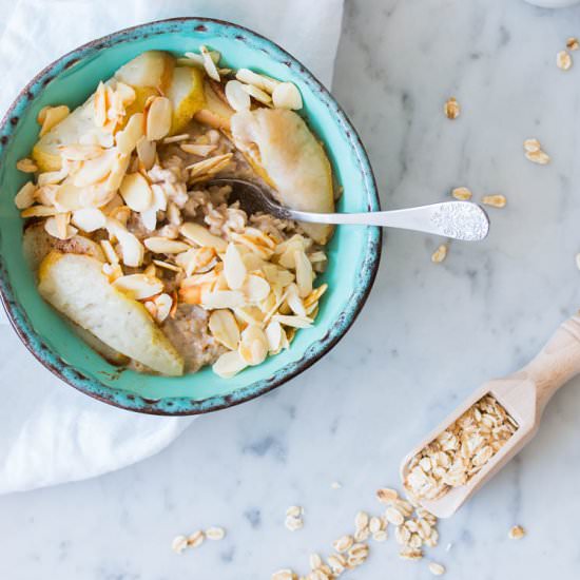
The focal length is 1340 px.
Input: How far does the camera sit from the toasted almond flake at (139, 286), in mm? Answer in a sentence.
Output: From the viewpoint of this photo, the toasted almond flake at (139, 286) is 513 millimetres away.
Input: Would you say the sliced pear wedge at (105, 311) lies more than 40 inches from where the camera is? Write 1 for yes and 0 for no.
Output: 0
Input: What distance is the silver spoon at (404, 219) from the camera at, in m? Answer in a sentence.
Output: From the viewpoint of this photo, the silver spoon at (404, 219) is 0.514 metres away.
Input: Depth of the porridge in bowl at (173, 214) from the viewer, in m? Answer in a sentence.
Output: The porridge in bowl at (173, 214) sits 0.517 metres from the camera.
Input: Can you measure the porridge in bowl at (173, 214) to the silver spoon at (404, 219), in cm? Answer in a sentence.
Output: The direct distance between the porridge in bowl at (173, 214) and the silver spoon at (404, 219) works out to 8.9 centimetres.
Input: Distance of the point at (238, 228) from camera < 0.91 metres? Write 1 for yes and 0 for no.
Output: 1
